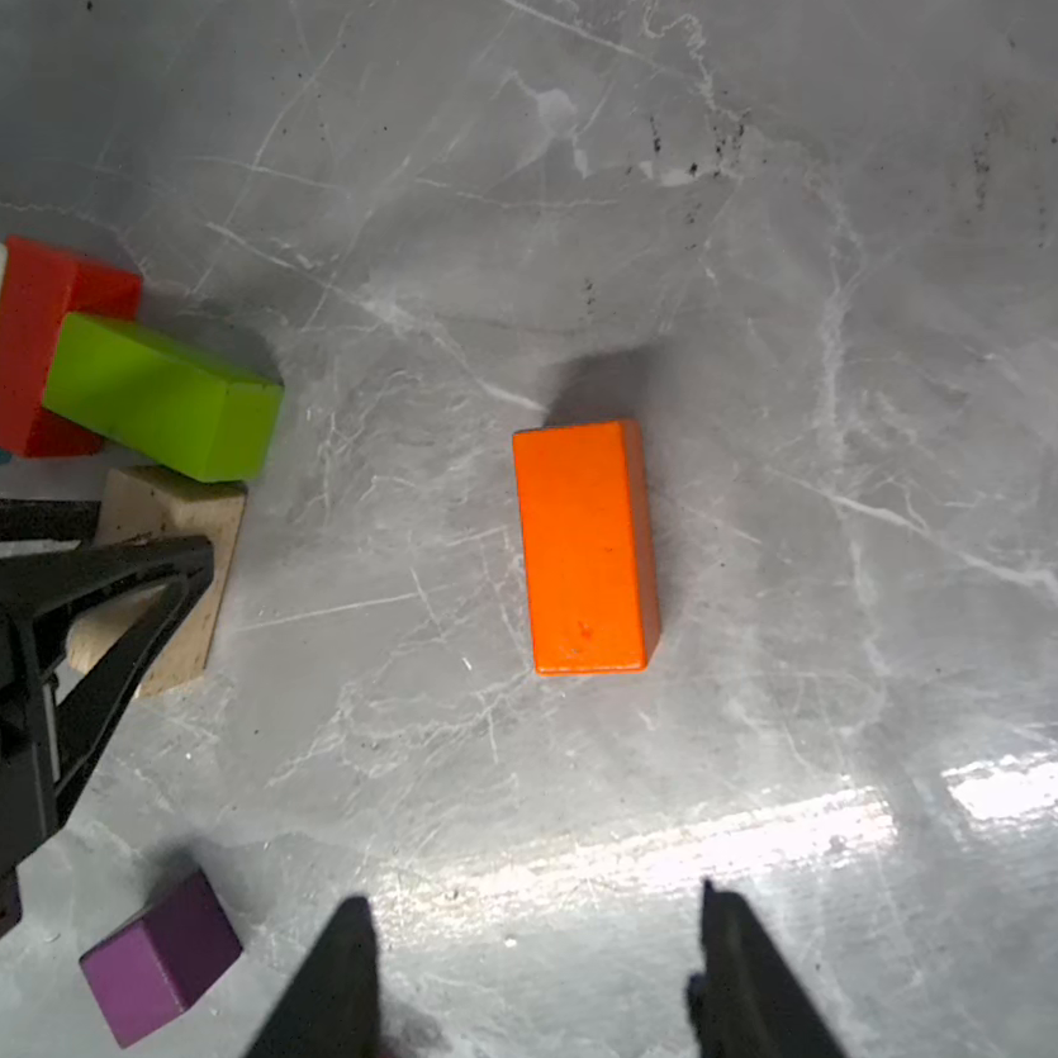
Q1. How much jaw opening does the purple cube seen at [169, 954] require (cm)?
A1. 3.0 cm.

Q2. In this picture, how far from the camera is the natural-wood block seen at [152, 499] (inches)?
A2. 10.2 in.

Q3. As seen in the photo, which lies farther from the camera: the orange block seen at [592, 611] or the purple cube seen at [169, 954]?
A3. The purple cube.

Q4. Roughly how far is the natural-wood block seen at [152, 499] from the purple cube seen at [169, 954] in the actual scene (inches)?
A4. 5.1 in.

